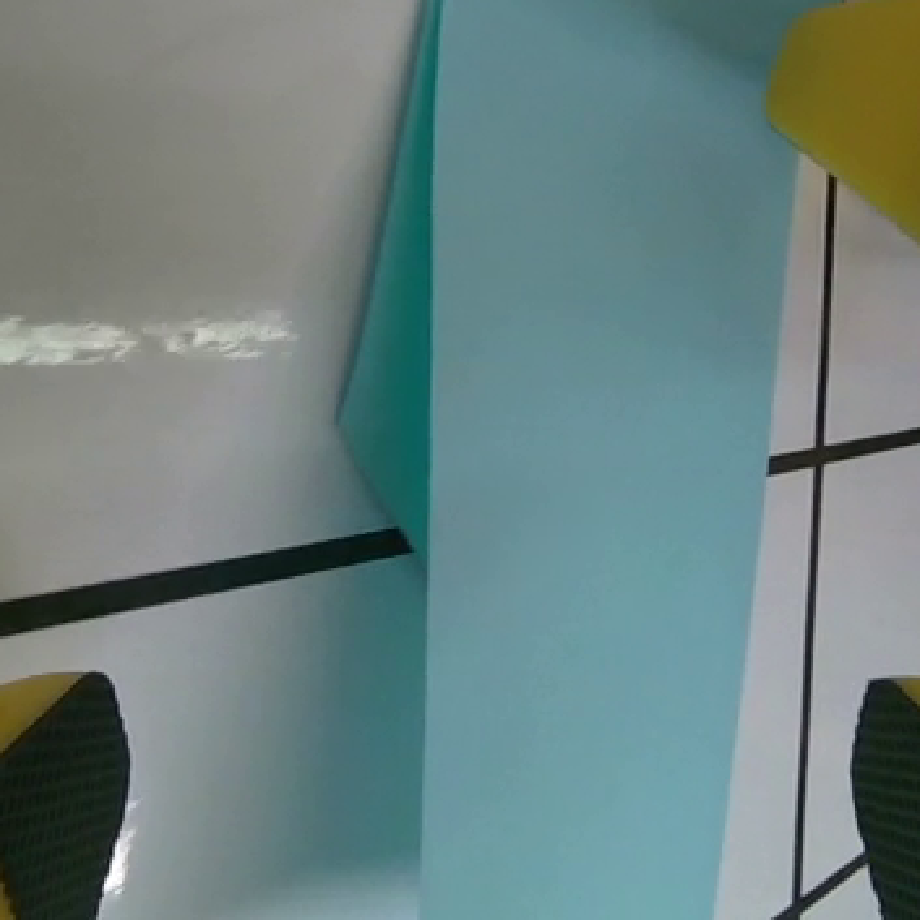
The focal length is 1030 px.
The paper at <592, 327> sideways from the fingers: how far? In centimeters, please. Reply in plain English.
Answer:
The arm's lateral step to align the jaws with the paper at <592, 327> is 1.7 centimeters to the right.
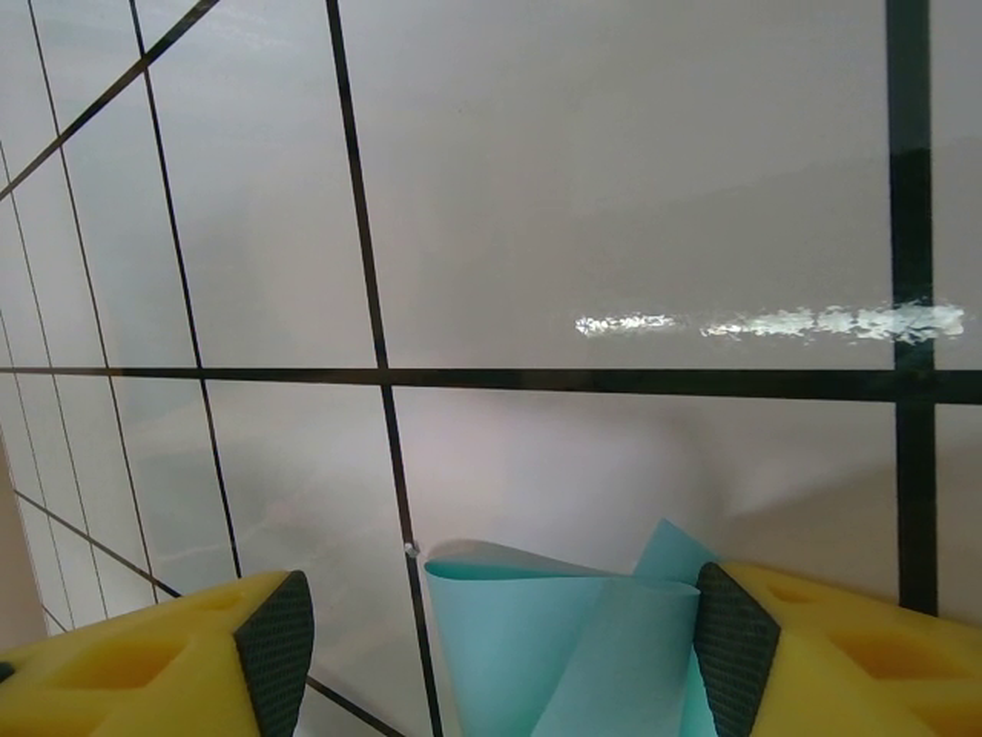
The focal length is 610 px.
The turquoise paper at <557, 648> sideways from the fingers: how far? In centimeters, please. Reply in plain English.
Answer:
The arm's lateral step to align the jaws with the turquoise paper at <557, 648> is 1.1 centimeters to the right.
